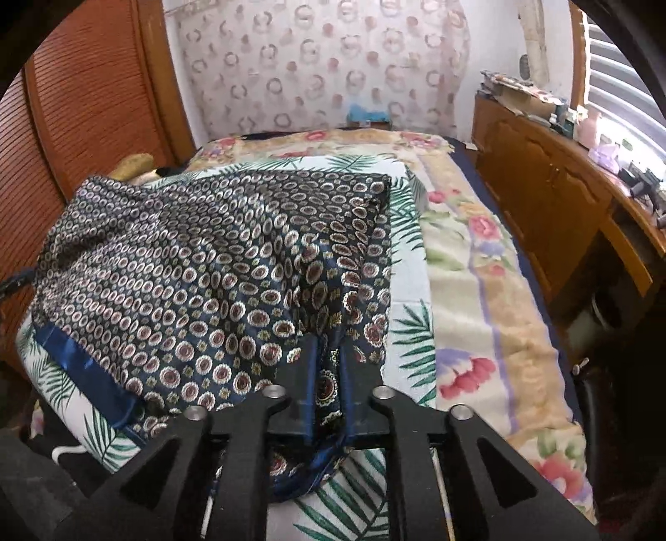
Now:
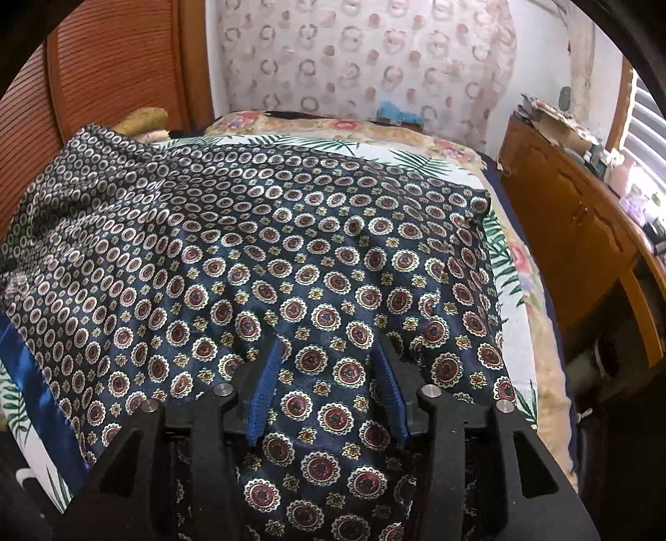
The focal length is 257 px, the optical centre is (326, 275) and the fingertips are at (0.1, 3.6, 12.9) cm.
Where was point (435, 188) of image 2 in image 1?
[345, 182]
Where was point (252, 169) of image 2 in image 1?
[220, 193]
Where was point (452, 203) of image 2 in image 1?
[355, 190]
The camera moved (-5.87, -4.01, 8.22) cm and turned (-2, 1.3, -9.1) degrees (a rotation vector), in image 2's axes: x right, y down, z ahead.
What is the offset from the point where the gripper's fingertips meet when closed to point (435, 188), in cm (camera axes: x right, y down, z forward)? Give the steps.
Same point in image 1: (345, 182)
Lens distortion: too large to triangulate
Estimated depth: about 19.6 cm
Right of the camera: about 9.3 cm
Down from the camera: about -7.4 cm
From the fingertips = (right, down, depth) - fingertips = (9.3, -7.4, 19.6) - (0.1, 3.6, 12.9) = (9.2, -11.0, 6.7) cm
Would closing now pinch that exact spot? no
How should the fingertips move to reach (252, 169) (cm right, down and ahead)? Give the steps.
Same point in image 1: (220, 193)
Lens distortion: too large to triangulate
Estimated depth: about 22.1 cm
Right of the camera: about -7.0 cm
Down from the camera: about -10.0 cm
From the fingertips = (right, down, depth) - fingertips = (-7.0, -10.0, 22.1) - (0.1, 3.6, 12.9) = (-7.1, -13.6, 9.2) cm
Would closing now pinch that exact spot? no
